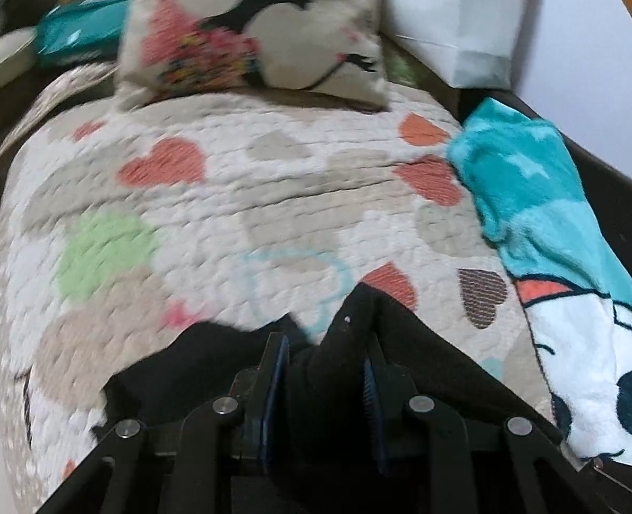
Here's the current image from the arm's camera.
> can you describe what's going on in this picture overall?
a dark gripper is at a piece of black fabric lying on a quilted cover patterned with hearts and other shapes. a printed cushion sits at the back, and a turquoise and white fabric with a cartoon-like design hangs over the right side.
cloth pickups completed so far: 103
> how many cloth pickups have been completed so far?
103 pickups
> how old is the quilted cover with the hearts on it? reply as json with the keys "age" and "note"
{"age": null, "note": "can't tell the cover's age from a photo"}
> How far is the printed cushion located at (261, 0) from where the picture was taken (inches)? Digits only.
11.3
> Quick one: the surface at (533, 291) or the surface at (132, 234), which is farther out from the camera?
surface at (533, 291)
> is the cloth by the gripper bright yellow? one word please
no
